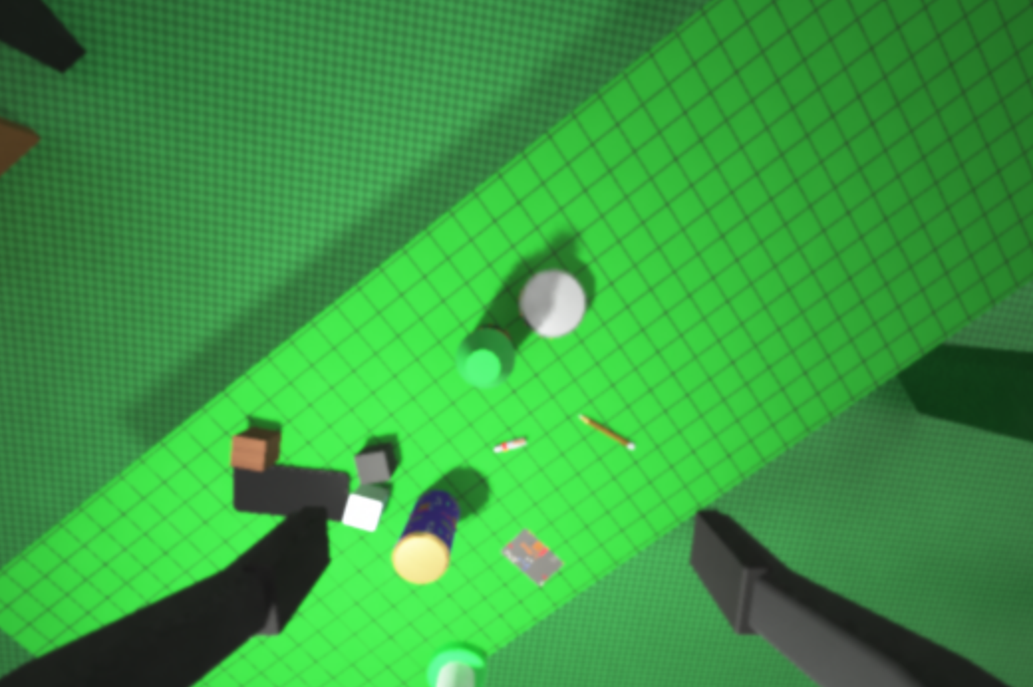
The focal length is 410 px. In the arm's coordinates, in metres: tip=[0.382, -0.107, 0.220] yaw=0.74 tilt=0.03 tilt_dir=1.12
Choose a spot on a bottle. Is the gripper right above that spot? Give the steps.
Bottle: at (485, 360)
Spot straight below the gripper: (506, 367)
Error right in the picture ~ -0.020 m
Error up in the picture ~ 0.013 m
Picture right, in the arm's axes = (cos(yaw), sin(yaw)) = (cos(0.74), sin(0.74)) = (0.738, 0.674)
Picture up, in the arm's axes = (-sin(yaw), cos(yaw)) = (-0.674, 0.738)
Move = error right * picture right + error up * picture up = -0.020 * (0.738, 0.674) + 0.013 * (-0.674, 0.738) = (-0.024, -0.004) m
Goal = tip + move = (0.382, -0.107) + (-0.024, -0.004) = (0.358, -0.111) m
Distance to move = sqrt((-0.024)**2 + (-0.004)**2) = 0.024 m
Lined up (within 0.02 m)? 0.024 >= 0.02, so no
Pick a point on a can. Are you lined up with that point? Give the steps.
Can: at (553, 302)
Spot straight below the gripper: (506, 367)
Error right in the picture ~ 0.059 m
Error up in the picture ~ 0.066 m
Picture right, in the arm's axes = (cos(yaw), sin(yaw)) = (cos(0.74), sin(0.74)) = (0.738, 0.674)
Picture up, in the arm's axes = (-sin(yaw), cos(yaw)) = (-0.674, 0.738)
Move = error right * picture right + error up * picture up = 0.059 * (0.738, 0.674) + 0.066 * (-0.674, 0.738) = (-0.001, 0.088) m
Goal = tip + move = (0.382, -0.107) + (-0.001, 0.088) = (0.381, -0.019) m
Distance to move = sqrt((-0.001)**2 + 0.088**2) = 0.088 m
Lined up (within 0.02 m)? 0.088 >= 0.02, so no
